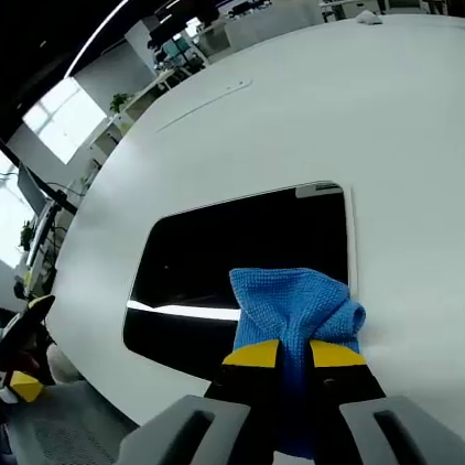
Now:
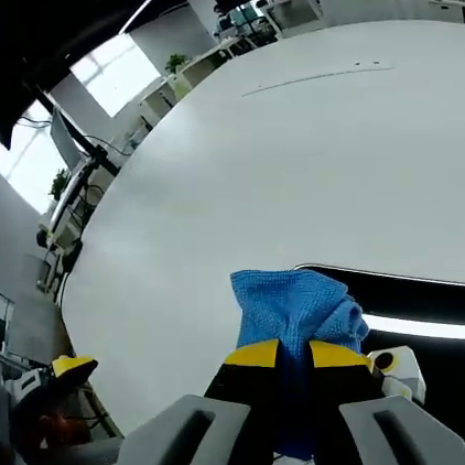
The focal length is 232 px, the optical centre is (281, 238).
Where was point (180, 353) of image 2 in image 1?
[110, 290]
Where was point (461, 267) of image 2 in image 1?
[230, 194]
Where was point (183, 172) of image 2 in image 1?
[117, 195]
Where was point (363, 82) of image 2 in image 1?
[223, 102]
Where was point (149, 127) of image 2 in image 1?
[100, 167]
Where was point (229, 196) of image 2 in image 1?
[137, 200]
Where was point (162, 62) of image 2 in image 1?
[106, 102]
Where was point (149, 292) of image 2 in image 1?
[97, 268]
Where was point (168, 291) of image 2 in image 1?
[106, 262]
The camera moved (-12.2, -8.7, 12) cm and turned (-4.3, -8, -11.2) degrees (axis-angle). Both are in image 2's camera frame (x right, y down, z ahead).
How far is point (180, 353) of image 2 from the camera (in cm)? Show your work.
Match in image 1: (110, 290)
Lens distortion: too large to triangulate
Depth ≈ 16.4 cm
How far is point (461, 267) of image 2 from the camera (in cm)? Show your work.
Match in image 1: (230, 194)
Lens distortion: too large to triangulate
Depth ≈ 11.3 cm
